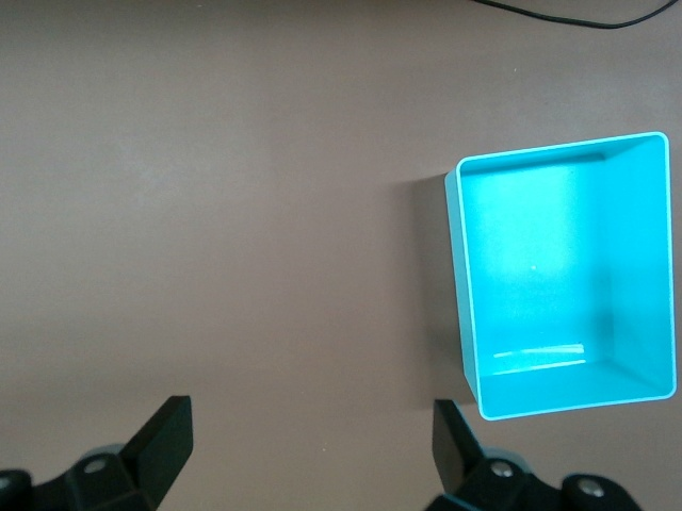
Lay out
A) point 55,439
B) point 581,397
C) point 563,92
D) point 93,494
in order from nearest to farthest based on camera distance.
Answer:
point 93,494 → point 581,397 → point 563,92 → point 55,439

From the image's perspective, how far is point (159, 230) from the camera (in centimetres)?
58.3

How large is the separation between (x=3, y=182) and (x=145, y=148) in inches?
8.25

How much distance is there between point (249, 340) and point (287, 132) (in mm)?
301

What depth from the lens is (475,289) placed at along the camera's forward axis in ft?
1.930

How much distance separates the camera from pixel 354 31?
1.796 feet

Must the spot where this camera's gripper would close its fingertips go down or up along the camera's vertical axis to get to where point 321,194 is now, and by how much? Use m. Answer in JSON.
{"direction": "up", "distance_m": 0.147}

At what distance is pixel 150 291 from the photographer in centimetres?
59.4

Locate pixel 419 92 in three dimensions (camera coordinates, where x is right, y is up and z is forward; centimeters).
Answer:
(10.2, 22.4, 55.6)

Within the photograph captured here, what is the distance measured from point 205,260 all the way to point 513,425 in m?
0.516

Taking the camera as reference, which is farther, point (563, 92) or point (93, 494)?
point (563, 92)

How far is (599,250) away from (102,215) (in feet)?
2.317

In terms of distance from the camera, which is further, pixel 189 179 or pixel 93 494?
pixel 189 179

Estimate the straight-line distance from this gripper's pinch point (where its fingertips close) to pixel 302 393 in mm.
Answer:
472

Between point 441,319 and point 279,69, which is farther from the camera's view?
point 441,319

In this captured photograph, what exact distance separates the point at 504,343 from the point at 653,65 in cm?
42.7

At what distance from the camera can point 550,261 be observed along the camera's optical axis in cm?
58.2

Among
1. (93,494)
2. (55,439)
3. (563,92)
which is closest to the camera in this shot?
(93,494)

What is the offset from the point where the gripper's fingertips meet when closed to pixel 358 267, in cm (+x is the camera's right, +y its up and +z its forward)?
(3.2, 4.5, 42.3)

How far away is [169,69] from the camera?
555 millimetres

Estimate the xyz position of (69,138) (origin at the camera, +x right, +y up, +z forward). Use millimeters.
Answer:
(-381, 165, 568)

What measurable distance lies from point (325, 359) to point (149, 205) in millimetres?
333

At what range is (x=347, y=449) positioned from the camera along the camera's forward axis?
2.040 ft

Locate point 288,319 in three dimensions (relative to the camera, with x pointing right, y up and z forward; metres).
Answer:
(-0.080, -0.091, 0.597)

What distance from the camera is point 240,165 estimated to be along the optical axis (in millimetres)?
571

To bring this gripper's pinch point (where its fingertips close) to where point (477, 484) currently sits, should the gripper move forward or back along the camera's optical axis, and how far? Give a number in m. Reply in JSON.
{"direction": "back", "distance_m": 0.065}

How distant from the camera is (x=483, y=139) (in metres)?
0.563
